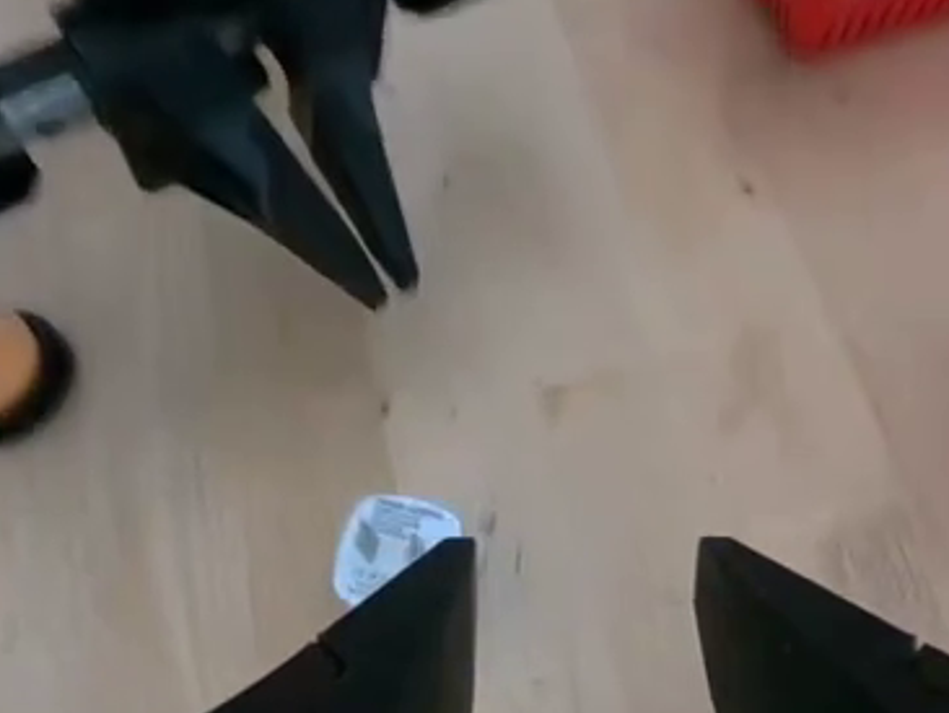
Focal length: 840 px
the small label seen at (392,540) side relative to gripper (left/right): left
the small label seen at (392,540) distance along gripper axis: 86 mm
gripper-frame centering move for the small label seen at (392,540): left by 38 mm, down by 42 mm
